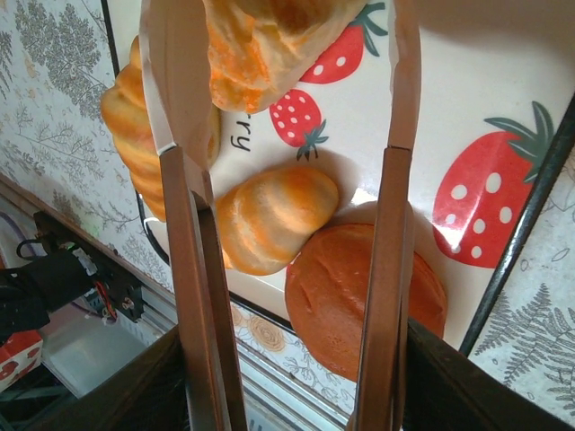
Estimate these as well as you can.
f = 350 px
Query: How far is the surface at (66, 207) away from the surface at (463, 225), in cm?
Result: 43.6 cm
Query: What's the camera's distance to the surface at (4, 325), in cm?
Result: 34.1 cm
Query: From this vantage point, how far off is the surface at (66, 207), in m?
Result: 0.422 m
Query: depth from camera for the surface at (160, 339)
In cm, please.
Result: 7.8 cm
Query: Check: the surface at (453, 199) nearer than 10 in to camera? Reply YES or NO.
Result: YES
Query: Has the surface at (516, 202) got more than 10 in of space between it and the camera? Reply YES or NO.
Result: NO
